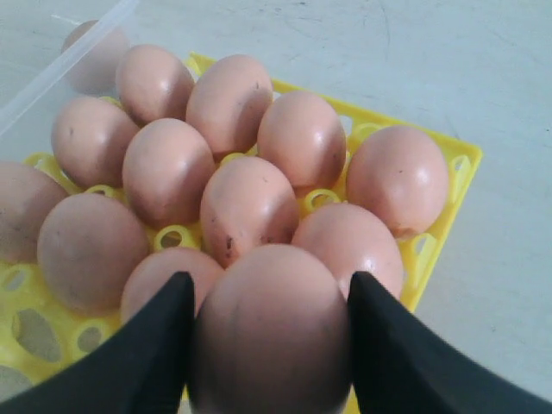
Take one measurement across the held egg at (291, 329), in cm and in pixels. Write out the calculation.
Actual span ≈ 3.6 cm
Endpoints: (196, 329), (348, 329)
Apparent span = 348 − 196 = 152 px
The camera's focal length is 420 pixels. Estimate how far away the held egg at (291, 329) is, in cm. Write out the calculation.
Distance from the camera = focal length × actual span / apparent span = 420 × 3.6 / 152 = 9.9 cm
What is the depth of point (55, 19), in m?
0.40
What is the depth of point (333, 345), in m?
0.10
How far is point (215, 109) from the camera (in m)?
0.21
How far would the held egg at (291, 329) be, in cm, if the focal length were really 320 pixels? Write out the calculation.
Distance from the camera = focal length × actual span / apparent span = 320 × 3.6 / 152 = 7.6 cm
